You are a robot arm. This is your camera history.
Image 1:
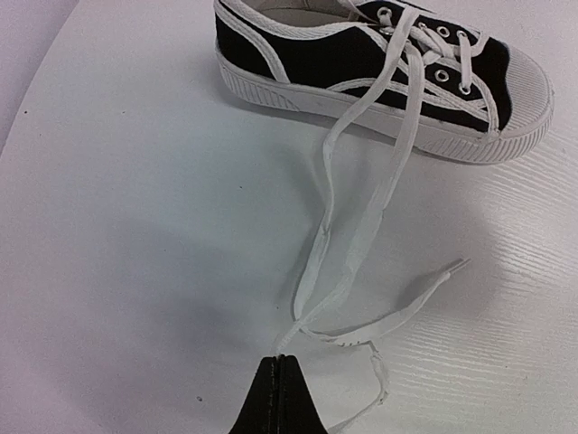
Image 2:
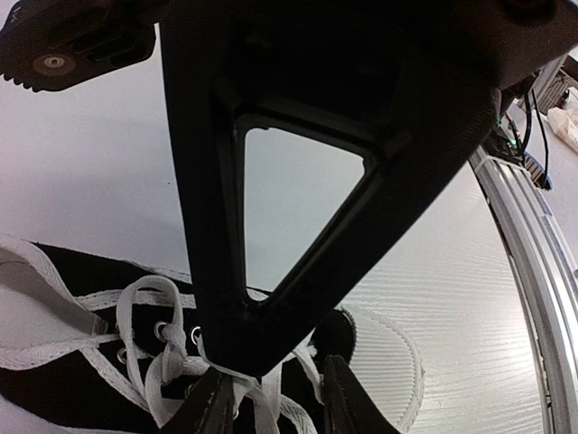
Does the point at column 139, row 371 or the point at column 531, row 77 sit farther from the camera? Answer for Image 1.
point at column 139, row 371

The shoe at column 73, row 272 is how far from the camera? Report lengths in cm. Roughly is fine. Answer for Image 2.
10

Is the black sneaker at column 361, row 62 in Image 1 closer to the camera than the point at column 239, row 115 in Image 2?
No

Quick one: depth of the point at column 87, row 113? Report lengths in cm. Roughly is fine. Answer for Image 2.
26

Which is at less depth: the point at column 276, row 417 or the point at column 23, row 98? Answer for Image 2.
point at column 276, row 417

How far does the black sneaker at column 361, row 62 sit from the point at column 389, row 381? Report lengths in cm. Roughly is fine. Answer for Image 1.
20

